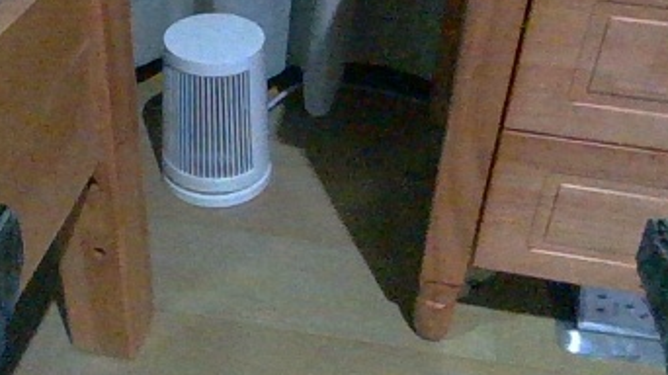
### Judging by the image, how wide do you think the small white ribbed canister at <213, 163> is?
Approximately 11.5 cm.

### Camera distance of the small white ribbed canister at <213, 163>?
The small white ribbed canister at <213, 163> sits about 87.2 cm away.

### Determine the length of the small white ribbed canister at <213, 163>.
Approximately 21.7 cm.

